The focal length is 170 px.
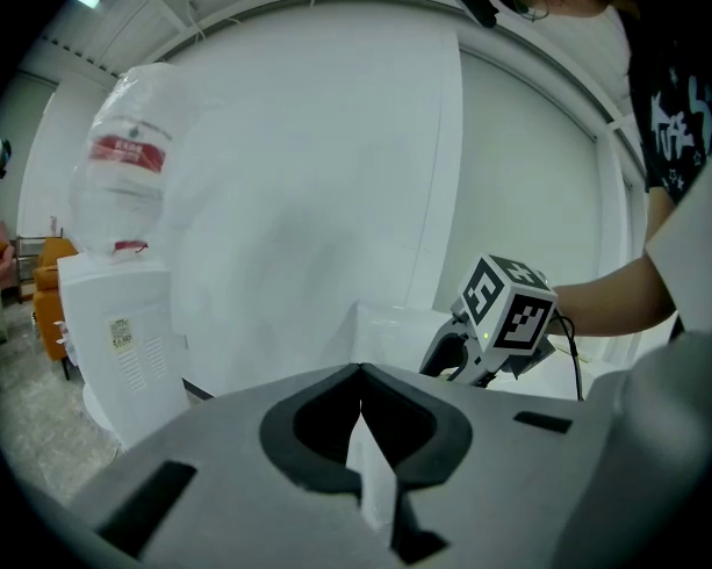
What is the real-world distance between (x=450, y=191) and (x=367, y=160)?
300 mm

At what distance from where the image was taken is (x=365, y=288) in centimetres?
57.8

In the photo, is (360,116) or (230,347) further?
(230,347)

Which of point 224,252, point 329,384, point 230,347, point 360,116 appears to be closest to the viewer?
point 329,384

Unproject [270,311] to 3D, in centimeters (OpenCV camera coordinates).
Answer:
(-31.9, 10.3, 61.3)

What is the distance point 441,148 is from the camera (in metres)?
0.49

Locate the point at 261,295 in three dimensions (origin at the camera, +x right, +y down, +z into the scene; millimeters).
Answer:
(-347, 42, 605)

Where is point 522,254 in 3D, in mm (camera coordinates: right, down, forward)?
(827, -142, 670)

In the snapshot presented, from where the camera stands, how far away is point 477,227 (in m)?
0.66

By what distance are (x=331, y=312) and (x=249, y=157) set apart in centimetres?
68.6

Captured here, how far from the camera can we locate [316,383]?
81 mm

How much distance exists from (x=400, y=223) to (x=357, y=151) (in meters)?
0.29

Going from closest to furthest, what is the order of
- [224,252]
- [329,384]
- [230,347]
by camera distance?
[329,384], [224,252], [230,347]

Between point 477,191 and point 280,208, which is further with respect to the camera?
point 477,191

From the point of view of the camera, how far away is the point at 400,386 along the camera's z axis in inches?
3.08

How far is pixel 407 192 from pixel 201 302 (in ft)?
3.08

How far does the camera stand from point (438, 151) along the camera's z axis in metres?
0.49

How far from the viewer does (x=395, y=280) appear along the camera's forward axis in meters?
0.57

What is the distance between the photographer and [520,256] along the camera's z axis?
26.41 inches

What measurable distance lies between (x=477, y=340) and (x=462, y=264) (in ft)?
2.02

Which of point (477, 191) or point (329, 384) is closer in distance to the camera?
point (329, 384)

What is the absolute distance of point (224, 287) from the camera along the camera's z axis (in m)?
0.61

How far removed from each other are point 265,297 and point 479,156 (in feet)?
3.68
